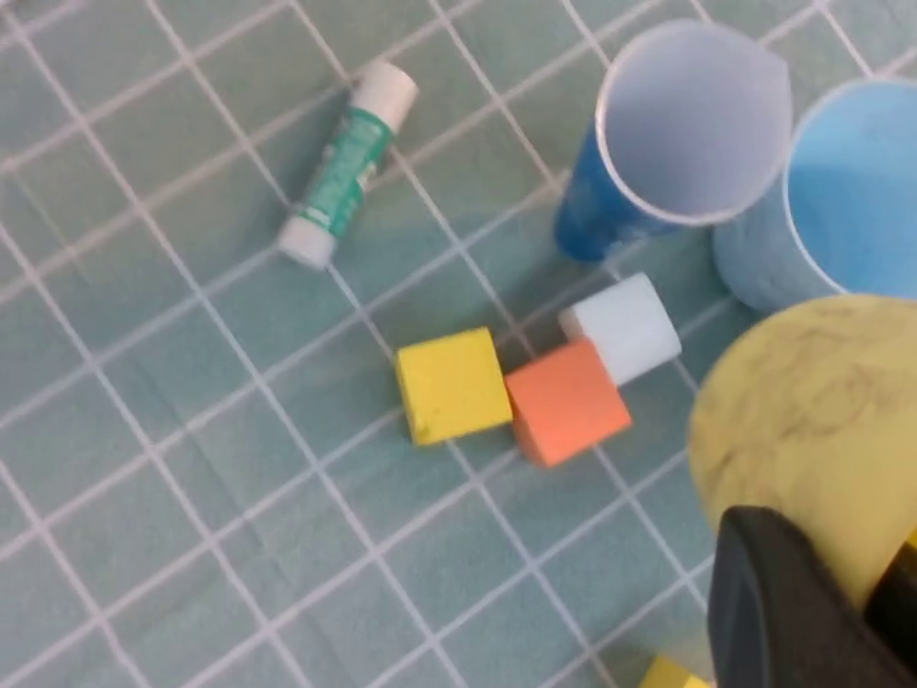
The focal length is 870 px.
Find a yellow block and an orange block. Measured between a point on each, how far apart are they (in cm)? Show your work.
Yellow block: pixel (450, 376), depth ~ 31.5 cm
Orange block: pixel (568, 404), depth ~ 31.7 cm
Offset in the image plane ~ 4.4 cm
Depth offset = 31.7 - 31.5 = 0.2 cm
Straight-line distance = sqrt(offset in the image plane**2 + depth offset**2) = sqrt(4.4**2 + 0.2**2) = 4.4 cm
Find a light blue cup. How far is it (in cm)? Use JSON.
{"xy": [833, 230], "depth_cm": 35.9}
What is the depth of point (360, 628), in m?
0.343
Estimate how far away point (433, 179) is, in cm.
36.3
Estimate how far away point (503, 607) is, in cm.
34.8
